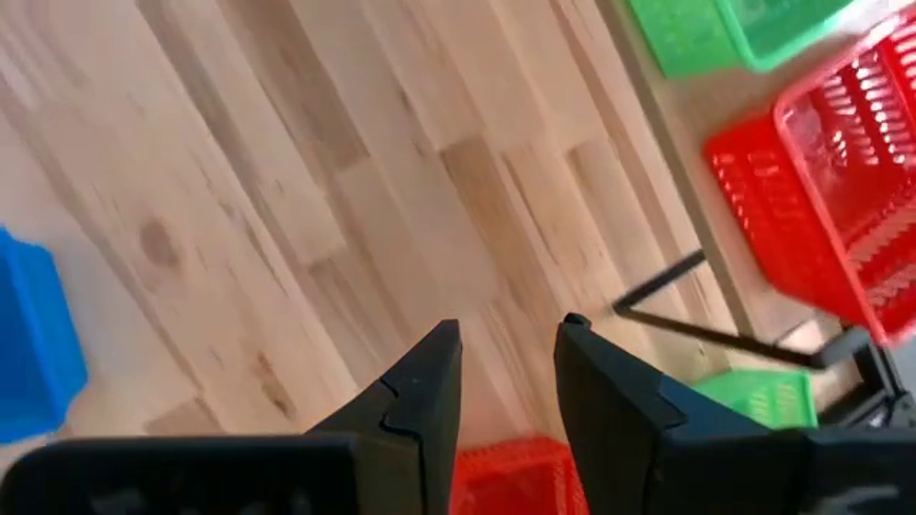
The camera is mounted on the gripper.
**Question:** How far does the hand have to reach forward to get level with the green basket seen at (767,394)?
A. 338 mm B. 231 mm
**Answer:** B. 231 mm

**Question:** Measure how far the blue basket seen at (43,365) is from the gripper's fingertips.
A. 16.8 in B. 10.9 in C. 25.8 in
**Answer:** B. 10.9 in

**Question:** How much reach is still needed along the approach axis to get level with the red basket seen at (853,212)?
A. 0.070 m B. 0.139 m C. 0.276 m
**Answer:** B. 0.139 m

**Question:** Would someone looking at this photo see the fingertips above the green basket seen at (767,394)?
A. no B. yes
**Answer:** B. yes

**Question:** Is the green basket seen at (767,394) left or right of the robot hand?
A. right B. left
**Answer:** A. right

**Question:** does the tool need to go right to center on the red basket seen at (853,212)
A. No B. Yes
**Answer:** B. Yes

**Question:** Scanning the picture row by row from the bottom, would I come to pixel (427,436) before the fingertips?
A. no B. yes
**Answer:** B. yes

